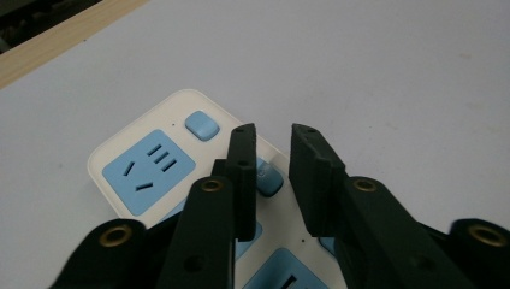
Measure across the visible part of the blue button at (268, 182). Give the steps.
Actual size ≈ 1.2 cm
Endpoints: (268, 197), (270, 164)
Apparent size = sqrt((270 - 268)^2 + (197 - 164)^2) = 33 px
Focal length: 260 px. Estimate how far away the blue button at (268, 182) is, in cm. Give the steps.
Depth = focal length * actual size / apparent size = 260 * 1.2 / 33 = 9.5 cm
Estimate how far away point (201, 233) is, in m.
0.056
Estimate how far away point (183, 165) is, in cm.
12.1
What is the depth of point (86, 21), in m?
0.279
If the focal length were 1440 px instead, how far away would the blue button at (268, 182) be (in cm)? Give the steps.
Depth = focal length * actual size / apparent size = 1440 * 1.2 / 33 = 52.4 cm
